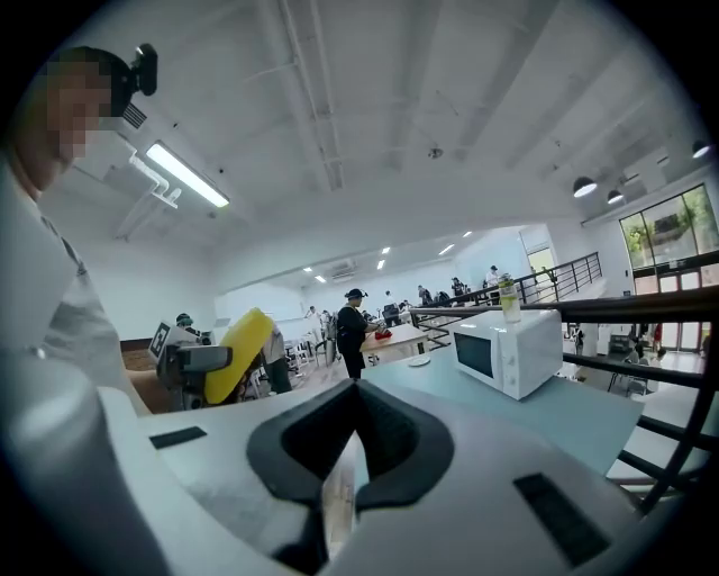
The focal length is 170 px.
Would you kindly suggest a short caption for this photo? Gripper's view of a busy indoor workspace
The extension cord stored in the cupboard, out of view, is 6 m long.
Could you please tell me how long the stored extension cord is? The stored extension cord is 6 m long.
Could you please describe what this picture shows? A wide-angle view past a dark gripper shows a bright white room with a microwave on a table, a dark railing, and several people standing or working in the background.
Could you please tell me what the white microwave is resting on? A pale blue-green tabletop
At what distance from the camera does the point at pixel 238,354 appear? approx. 0.17 m
Please determine how far apart the point at pixel 238,354 and the point at 507,354 are. approx. 0.68 m
Tell me the distance from the viewpoint to the point at 466,162. approx. 2.67 m
